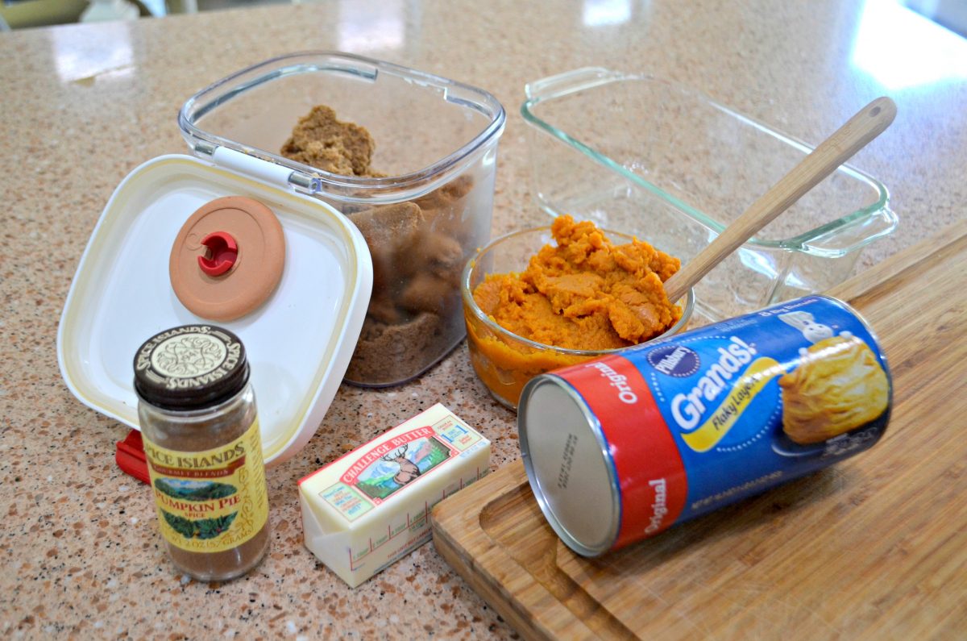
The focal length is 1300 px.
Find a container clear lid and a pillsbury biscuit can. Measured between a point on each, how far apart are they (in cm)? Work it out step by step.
Container clear lid: pixel (269, 332), depth ~ 58.0 cm
Pillsbury biscuit can: pixel (700, 420), depth ~ 50.3 cm
Offset across the image ~ 18.2 cm
Depth offset = 58.0 - 50.3 = 7.7 cm
Distance = sqrt(offset across the image**2 + depth offset**2) = sqrt(18.2**2 + 7.7**2) = 19.8 cm
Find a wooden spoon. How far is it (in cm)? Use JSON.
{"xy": [788, 189], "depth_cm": 58.0}
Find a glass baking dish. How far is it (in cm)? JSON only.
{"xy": [695, 184], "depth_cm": 81.9}
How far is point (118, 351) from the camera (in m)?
0.601
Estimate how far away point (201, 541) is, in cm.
51.5
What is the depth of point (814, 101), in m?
0.935
